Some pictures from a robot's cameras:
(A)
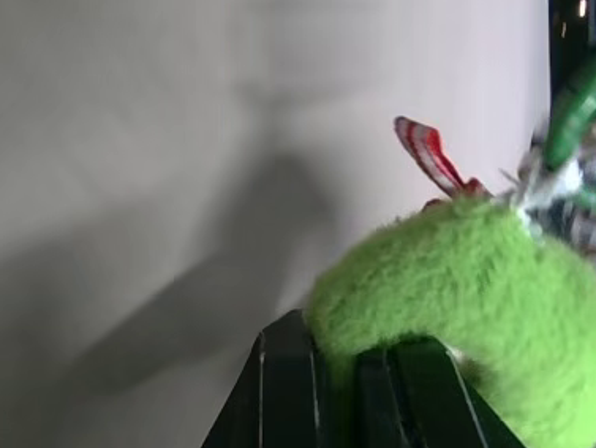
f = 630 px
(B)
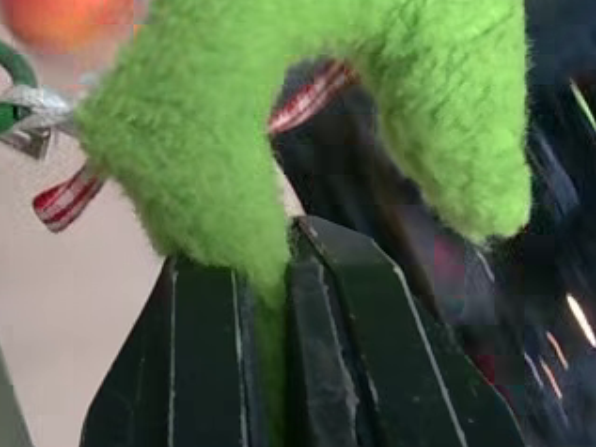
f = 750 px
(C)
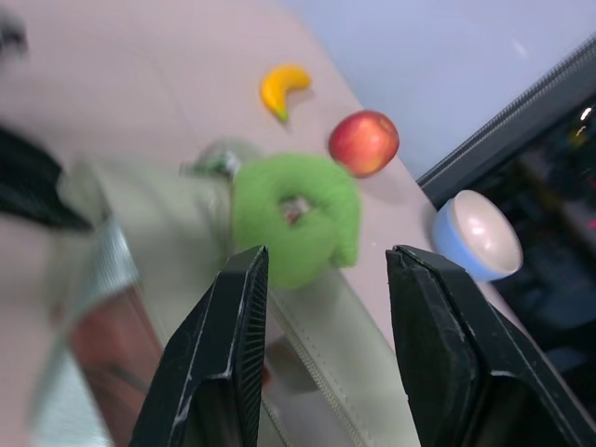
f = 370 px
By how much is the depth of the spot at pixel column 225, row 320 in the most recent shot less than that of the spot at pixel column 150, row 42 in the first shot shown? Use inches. 0.9
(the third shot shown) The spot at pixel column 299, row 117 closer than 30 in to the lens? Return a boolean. true
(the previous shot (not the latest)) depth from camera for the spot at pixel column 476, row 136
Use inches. 3.7
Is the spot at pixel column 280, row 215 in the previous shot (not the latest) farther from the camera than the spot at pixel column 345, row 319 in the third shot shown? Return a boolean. false
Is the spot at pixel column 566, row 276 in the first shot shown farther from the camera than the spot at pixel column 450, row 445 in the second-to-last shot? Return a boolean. true
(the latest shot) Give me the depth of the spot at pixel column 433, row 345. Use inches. 2.6
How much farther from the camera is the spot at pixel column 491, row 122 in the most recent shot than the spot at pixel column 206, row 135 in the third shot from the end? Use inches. 23.4
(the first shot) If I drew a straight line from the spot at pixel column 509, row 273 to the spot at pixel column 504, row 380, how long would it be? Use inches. 0.6
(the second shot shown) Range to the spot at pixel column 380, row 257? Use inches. 3.2
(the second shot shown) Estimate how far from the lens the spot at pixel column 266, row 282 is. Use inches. 3.1
